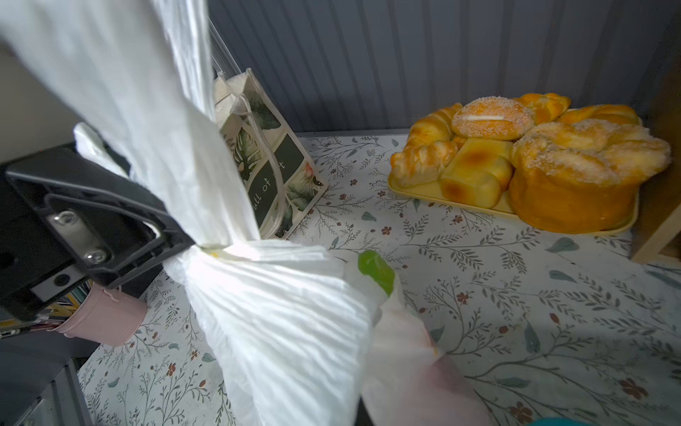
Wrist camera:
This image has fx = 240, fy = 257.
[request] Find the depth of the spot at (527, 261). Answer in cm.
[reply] 29.3 cm
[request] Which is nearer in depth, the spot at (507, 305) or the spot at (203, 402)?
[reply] the spot at (507, 305)
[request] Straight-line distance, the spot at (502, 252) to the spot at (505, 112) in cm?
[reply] 18.8 cm
